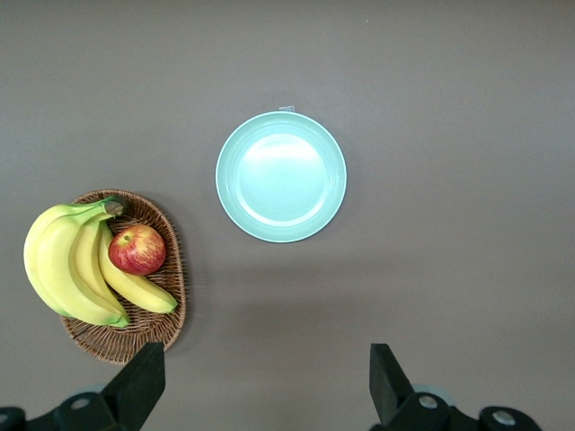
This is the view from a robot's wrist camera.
the red-yellow apple offset from the fingertips along pointing direction	33 cm.
the brown wicker basket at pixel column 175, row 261 offset from the fingertips along pointing direction	38 cm.
the mint-green plate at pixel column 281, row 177 offset from the fingertips along pointing direction	39 cm.
the mint-green plate up/down offset (gripper frame)	Up 9 cm.
